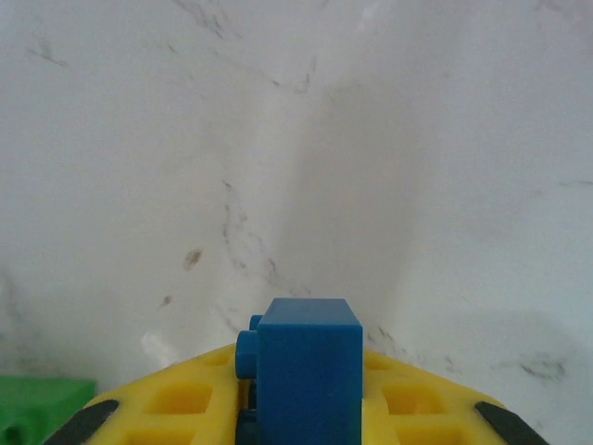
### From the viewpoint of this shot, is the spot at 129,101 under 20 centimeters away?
yep

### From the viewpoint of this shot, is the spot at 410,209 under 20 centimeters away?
yep

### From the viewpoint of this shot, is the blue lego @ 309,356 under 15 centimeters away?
yep

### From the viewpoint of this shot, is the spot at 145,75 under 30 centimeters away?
yep

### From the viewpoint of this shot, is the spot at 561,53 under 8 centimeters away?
nope

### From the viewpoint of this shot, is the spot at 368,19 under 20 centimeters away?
yep

